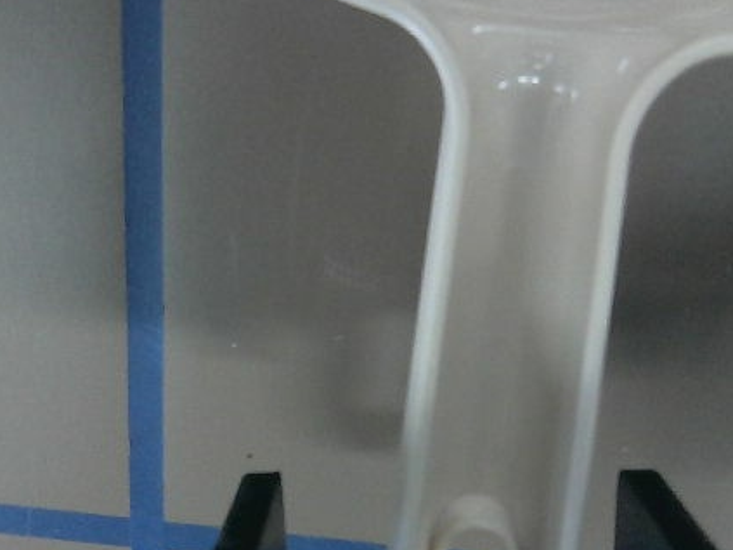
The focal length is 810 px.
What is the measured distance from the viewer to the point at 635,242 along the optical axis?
0.658 ft

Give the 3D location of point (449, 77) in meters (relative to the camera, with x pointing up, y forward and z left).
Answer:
(0.038, 0.157, -0.016)

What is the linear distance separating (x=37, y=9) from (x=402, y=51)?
0.291 ft

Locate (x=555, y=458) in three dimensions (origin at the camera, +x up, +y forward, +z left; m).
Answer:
(-0.040, 0.173, -0.041)

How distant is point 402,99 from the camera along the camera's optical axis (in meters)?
0.197

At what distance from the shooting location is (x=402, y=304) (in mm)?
210

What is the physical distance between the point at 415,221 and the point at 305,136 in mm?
34

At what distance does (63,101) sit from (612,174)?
13.4 cm

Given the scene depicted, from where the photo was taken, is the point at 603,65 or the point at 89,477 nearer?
the point at 603,65

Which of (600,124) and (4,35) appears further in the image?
(4,35)

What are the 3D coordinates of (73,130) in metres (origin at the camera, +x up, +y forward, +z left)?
(0.036, 0.207, 0.073)

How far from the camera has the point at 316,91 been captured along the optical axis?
0.651 feet

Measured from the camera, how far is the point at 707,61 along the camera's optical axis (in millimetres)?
189

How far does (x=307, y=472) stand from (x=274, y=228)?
0.227ft

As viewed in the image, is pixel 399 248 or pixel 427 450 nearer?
pixel 427 450

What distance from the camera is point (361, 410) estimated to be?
21.8 centimetres

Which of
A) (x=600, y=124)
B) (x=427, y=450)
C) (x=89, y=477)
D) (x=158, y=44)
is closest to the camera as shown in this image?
(x=427, y=450)

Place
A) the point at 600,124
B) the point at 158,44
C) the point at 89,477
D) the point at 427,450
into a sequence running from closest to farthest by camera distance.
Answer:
the point at 427,450, the point at 600,124, the point at 158,44, the point at 89,477

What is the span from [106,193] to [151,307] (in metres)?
0.032

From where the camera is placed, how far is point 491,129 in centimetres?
16.0

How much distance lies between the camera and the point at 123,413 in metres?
0.225

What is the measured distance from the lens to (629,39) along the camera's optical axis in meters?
0.172

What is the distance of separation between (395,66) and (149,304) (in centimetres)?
8.9
